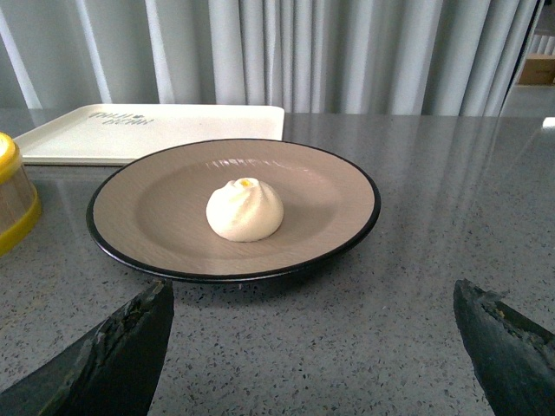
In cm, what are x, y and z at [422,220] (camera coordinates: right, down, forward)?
(14.0, 0.8, 33.3)

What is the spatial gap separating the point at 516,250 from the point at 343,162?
0.541 ft

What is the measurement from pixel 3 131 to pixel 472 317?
28.55 inches

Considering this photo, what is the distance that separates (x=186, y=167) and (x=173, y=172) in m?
0.014

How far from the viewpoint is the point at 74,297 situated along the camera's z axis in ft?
0.787

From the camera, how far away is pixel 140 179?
30.2cm

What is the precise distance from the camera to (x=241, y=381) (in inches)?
7.30

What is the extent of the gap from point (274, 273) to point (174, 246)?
0.103 m

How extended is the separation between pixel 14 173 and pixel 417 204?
382mm

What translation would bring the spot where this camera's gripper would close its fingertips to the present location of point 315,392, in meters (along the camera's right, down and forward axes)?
(0.012, 0.072, 0.080)

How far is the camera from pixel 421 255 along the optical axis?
284mm

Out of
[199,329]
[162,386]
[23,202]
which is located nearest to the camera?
[162,386]

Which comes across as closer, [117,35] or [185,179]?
[185,179]

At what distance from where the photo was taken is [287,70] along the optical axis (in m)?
0.641

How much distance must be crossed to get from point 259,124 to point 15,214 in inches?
15.42

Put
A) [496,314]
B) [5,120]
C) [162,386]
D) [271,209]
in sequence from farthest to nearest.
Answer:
[5,120], [271,209], [162,386], [496,314]

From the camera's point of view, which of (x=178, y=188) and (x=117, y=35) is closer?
(x=178, y=188)

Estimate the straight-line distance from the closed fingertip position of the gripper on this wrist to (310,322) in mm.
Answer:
130

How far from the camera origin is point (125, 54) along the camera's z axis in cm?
65.7

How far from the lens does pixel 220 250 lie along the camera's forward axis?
26.5 cm

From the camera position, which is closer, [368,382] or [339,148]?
[368,382]

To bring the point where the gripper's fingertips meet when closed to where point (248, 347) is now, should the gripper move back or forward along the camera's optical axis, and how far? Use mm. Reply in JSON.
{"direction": "forward", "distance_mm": 104}

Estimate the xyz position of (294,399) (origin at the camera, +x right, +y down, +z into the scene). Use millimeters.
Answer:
(9, 97, 177)

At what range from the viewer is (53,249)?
290mm

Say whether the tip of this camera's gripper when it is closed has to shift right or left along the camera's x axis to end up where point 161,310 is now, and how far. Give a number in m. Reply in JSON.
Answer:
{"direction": "left", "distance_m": 0.038}

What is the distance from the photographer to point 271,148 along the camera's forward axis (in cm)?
36.4

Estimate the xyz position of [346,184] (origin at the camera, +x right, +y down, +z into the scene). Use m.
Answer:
(0.060, -0.025, 0.304)
